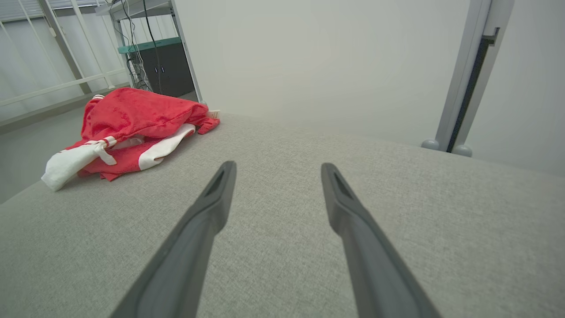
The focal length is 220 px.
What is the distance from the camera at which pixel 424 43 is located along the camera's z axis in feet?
1.531

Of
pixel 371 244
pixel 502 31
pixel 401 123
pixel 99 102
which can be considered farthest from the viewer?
pixel 401 123

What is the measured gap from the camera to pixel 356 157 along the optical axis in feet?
0.988

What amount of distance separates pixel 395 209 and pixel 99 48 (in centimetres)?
335.2

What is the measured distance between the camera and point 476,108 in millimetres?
468

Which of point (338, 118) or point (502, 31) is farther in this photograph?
point (338, 118)

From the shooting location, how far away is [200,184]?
278mm

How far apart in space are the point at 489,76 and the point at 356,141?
13.69 inches

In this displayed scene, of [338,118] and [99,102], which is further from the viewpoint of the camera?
[338,118]

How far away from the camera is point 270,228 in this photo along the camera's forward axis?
20.7 centimetres

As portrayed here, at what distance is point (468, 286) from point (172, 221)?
0.868 ft

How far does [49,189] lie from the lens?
31.9 cm

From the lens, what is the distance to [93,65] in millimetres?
2409

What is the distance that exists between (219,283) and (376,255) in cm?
15.0

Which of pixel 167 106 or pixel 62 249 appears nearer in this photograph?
pixel 62 249

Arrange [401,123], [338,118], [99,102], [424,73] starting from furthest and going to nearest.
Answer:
1. [338,118]
2. [401,123]
3. [424,73]
4. [99,102]

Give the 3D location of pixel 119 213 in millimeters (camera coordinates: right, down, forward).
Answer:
(-195, 69, 253)

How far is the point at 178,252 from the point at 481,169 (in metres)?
0.351

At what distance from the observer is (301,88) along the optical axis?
706 mm

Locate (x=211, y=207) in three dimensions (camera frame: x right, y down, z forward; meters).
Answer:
(-0.026, 0.018, 0.078)

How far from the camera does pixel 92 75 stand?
2.446 m

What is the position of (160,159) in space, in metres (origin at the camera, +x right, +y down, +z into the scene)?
(-0.188, 0.005, 0.332)

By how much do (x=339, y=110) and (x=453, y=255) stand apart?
0.546 m
